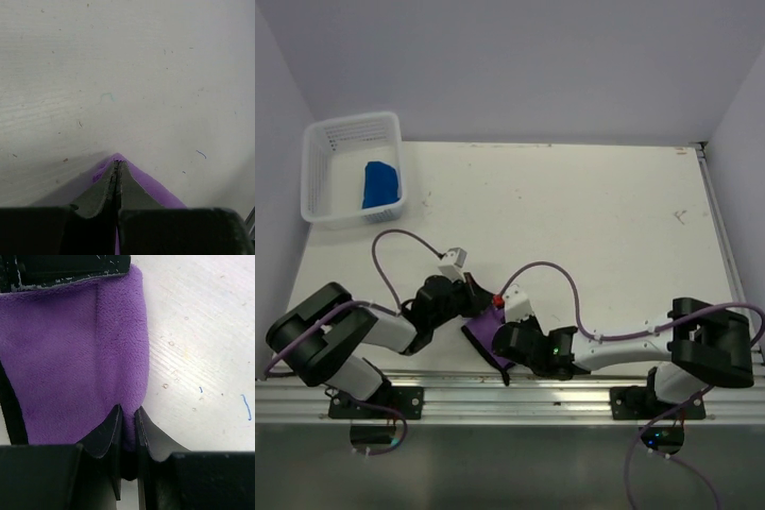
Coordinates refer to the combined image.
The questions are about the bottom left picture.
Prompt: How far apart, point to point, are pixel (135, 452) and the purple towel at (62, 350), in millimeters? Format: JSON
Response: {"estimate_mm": 93}

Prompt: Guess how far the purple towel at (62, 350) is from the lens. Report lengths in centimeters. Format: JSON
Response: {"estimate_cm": 16.3}

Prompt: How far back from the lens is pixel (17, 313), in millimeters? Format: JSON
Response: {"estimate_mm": 158}

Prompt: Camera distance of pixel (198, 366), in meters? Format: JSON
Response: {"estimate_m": 0.175}

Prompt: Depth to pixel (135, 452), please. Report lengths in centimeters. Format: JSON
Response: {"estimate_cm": 13.1}

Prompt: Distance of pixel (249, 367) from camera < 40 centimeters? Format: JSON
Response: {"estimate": true}

